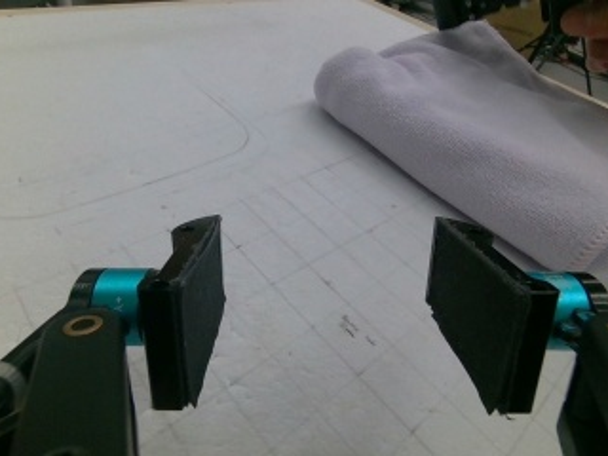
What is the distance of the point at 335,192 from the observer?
219mm

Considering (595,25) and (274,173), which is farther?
(595,25)

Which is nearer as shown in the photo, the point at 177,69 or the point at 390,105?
the point at 390,105

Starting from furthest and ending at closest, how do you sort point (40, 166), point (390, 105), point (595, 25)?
point (595, 25) > point (390, 105) > point (40, 166)

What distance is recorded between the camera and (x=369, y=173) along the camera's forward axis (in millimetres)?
238

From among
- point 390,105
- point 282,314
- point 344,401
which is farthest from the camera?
point 390,105

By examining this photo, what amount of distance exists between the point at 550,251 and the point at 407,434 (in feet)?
0.38

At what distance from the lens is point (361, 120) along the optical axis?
247 millimetres

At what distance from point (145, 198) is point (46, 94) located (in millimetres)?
111

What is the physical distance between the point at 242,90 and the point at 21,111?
0.13m

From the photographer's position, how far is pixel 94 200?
179 millimetres

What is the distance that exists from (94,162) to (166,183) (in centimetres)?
3.8

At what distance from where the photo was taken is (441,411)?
14.1 centimetres

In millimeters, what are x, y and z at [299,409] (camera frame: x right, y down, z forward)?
(-2, 58, 131)

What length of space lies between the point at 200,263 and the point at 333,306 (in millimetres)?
91

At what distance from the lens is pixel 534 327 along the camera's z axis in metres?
0.07

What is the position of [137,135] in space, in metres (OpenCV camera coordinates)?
(-0.091, -0.050, 0.221)

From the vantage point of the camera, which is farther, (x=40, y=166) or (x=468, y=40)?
(x=468, y=40)

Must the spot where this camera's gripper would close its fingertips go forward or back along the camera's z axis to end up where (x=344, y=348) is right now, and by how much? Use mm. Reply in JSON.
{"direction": "forward", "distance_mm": 37}

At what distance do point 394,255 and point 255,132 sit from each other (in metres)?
0.11

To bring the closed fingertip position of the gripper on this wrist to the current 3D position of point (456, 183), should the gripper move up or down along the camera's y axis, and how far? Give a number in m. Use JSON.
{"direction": "up", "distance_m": 0.031}

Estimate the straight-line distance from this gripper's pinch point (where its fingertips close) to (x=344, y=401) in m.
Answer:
0.06

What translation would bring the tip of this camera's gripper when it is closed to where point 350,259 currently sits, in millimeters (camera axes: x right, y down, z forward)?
(16, 6, 71)

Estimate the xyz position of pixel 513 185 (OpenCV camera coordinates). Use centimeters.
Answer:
(10.1, -2.1, 20.3)

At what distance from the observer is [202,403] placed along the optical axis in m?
0.13

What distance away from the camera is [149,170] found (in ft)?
0.66

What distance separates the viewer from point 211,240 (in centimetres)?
9.1
